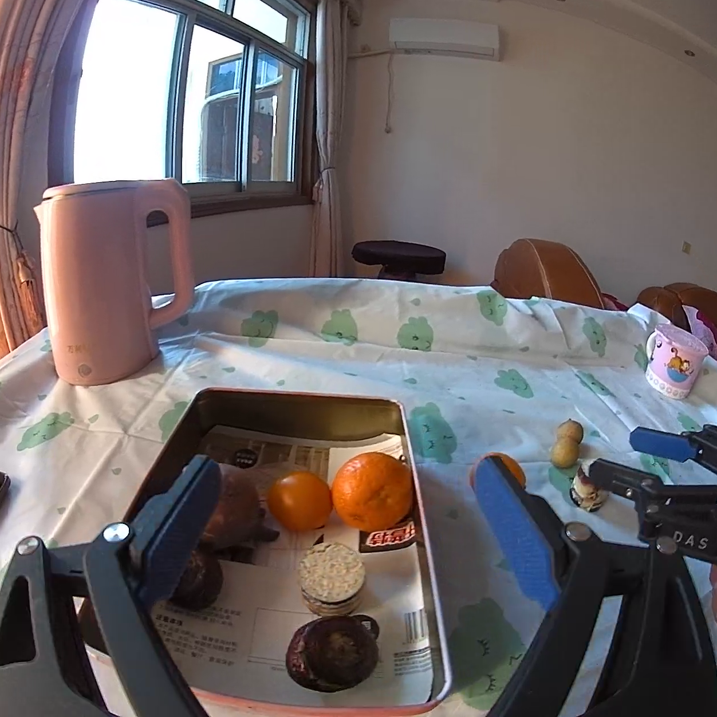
Input: Give the pink kettle's coordinates in the camera frame, in millimetres, with axes x right, y down, z forward.
Output: [-253, -49, 299]
